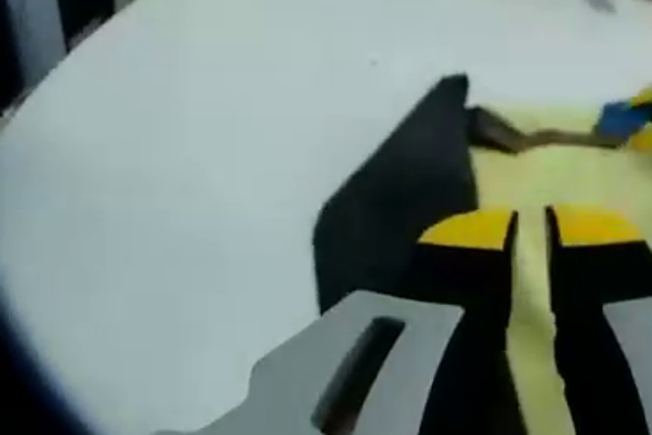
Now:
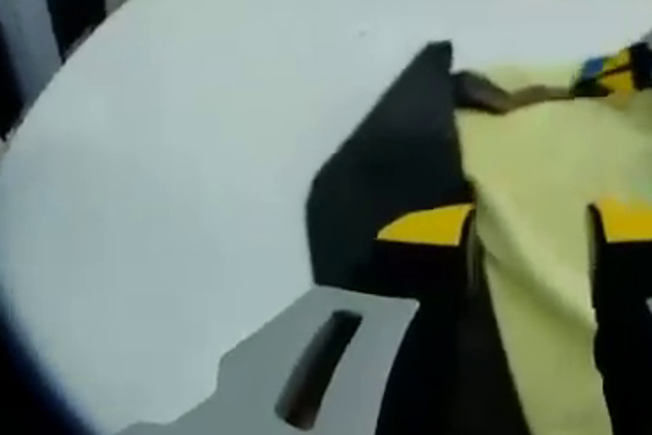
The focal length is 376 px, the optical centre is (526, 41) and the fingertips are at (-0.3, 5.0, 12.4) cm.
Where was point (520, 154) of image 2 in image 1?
[535, 196]
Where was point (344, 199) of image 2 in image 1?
[355, 231]
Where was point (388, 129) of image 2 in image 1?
[402, 161]
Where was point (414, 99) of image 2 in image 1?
[429, 132]
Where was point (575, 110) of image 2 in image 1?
[588, 154]
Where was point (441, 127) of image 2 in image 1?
[457, 163]
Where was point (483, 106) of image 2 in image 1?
[496, 145]
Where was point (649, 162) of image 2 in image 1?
out of view
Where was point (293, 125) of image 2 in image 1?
[303, 150]
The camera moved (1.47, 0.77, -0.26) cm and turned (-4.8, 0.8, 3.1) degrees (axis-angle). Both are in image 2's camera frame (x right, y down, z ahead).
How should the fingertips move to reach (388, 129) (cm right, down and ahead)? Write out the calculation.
Match in image 1: (402, 161)
Lens distortion: too large to triangulate
Estimated depth: about 28.4 cm
Right of the camera: about -11.2 cm
Down from the camera: about 7.1 cm
From the fingertips = (right, down, depth) - fingertips = (-11.2, 7.1, 28.4) - (-0.3, 5.0, 12.4) = (-10.9, 2.1, 16.0) cm
If I closed now, would that point be between the fingertips? no
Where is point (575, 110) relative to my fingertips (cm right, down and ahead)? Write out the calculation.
Match in image 1: (588, 154)
Lens distortion: too large to triangulate
Estimated depth: about 38.1 cm
Right of the camera = (x - centre x) * depth / focal length = (575 - 526) * 38.1 / 376 = 5.0 cm
Down from the camera = (y - centre y) * depth / focal length = (110 - 41) * 38.1 / 376 = 7.0 cm
From the fingertips = (right, down, depth) - fingertips = (5.0, 7.0, 38.1) - (-0.3, 5.0, 12.4) = (5.3, 2.0, 25.7) cm
If I closed now, would that point be between the fingertips? no
